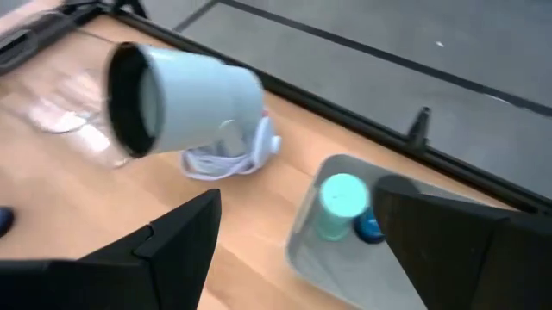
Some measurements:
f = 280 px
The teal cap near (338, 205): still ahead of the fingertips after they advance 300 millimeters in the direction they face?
No
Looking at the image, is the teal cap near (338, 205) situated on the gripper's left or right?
Right
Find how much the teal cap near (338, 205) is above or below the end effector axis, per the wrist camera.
Down by 79 millimeters
